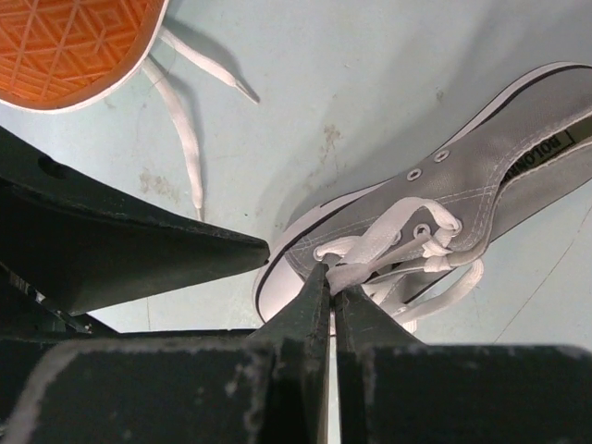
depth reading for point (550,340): 26.2 cm
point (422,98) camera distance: 23.3 cm
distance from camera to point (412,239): 20.4 cm
